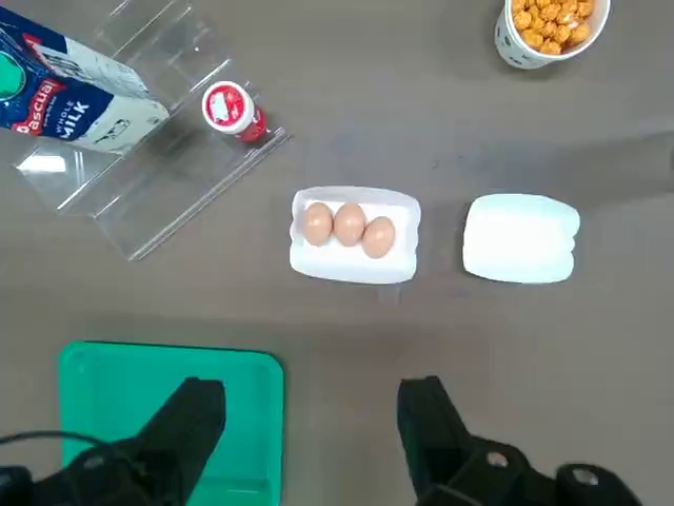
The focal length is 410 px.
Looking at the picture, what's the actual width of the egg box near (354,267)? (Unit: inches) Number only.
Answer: 6.9
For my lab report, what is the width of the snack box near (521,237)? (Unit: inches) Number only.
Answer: 5.8
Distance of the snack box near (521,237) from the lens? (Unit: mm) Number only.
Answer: 543
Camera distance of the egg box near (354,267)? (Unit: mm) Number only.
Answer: 562
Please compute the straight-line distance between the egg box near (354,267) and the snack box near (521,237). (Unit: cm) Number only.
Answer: 22.8
